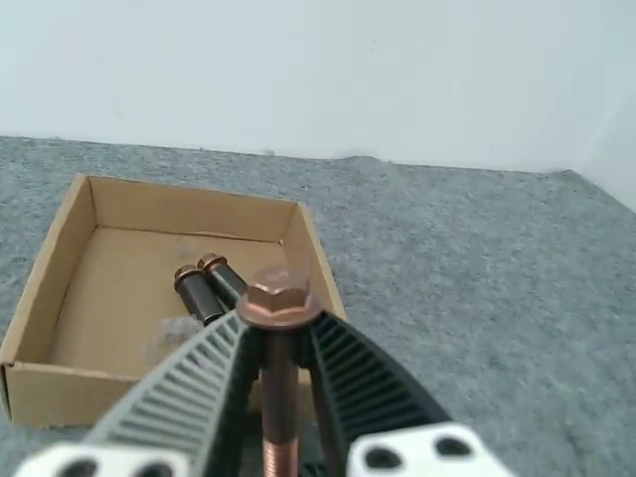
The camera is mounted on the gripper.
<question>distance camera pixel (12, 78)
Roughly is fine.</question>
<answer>34 cm</answer>
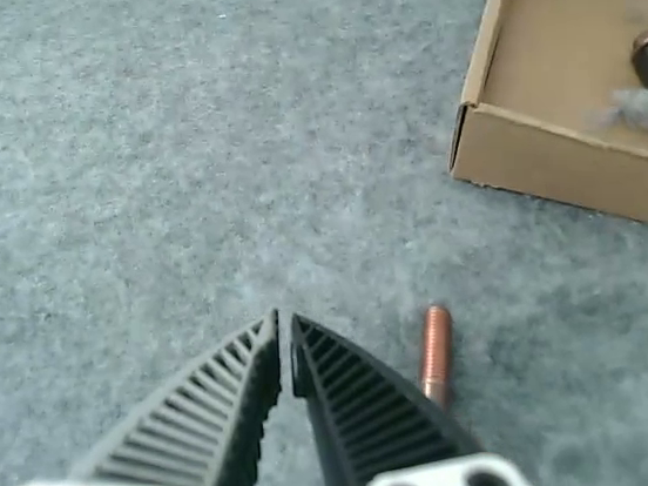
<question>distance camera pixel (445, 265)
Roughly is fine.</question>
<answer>20 cm</answer>
